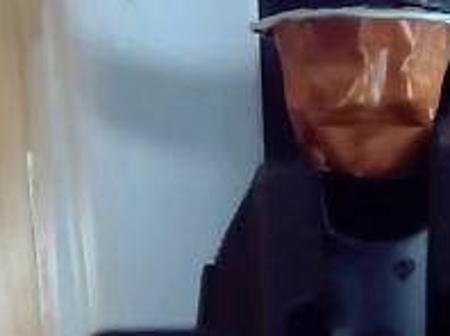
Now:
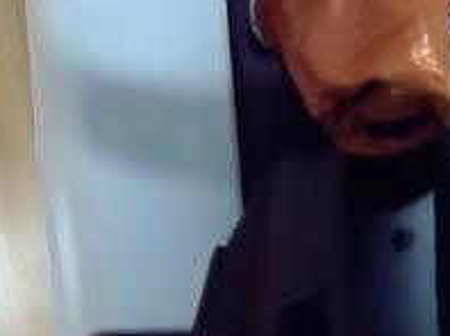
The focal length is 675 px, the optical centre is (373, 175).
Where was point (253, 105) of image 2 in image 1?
[276, 147]
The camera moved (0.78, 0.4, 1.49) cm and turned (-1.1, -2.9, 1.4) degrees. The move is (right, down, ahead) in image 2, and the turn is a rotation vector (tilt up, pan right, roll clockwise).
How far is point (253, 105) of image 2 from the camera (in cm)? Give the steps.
Same point in image 1: (276, 147)
Lens distortion: small
Without the rotation = (276, 147) rotated by (1.1, 2.9, -1.4) degrees = (310, 136)
Disparity in x = 310 − 253 = 57 px
Pixels from centre = 310 − 373 = -63 px
Depth = (focal length × move right − pixels from centre × move ahead) / disparity = (675 × 0.78 − (-63) × 1.49) / 57 = (526.5 − (-93.87)) / 57 = 620.37 / 57 = 10.9 cm
